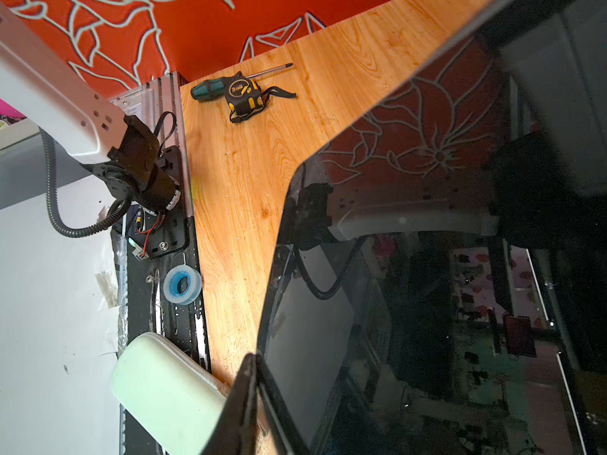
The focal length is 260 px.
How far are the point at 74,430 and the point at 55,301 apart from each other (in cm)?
18.4

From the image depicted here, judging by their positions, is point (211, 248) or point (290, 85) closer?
point (211, 248)

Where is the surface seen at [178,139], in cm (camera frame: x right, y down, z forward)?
(-24.5, -16.0, 46.9)

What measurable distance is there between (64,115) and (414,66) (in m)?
0.513

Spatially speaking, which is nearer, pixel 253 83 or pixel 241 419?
pixel 241 419

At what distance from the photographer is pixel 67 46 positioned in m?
0.440

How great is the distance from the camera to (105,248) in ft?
1.311

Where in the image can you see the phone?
(433, 275)

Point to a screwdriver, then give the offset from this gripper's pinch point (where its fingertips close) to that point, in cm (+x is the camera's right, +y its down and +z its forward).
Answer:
(211, 88), offset (-16.9, -30.3, 37.9)

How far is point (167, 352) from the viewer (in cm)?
29.8

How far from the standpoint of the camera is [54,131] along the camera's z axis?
0.753ft

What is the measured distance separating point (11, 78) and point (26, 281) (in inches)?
14.94

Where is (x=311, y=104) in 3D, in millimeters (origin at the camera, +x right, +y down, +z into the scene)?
(12, -209, 460)

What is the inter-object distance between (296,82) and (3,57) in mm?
405

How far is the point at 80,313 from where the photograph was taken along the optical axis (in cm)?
36.5

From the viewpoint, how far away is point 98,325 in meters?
0.355

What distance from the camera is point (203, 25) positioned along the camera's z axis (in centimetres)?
49.7

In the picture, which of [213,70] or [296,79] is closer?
[296,79]

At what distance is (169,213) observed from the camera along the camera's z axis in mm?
403
